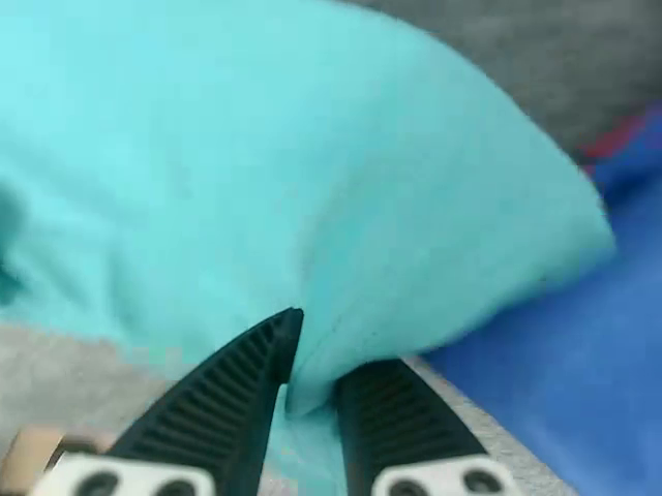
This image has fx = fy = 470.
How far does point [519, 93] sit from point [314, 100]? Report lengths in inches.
about 2.5 in

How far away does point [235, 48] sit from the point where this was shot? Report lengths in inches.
about 5.3 in

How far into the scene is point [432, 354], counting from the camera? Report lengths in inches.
about 6.3 in

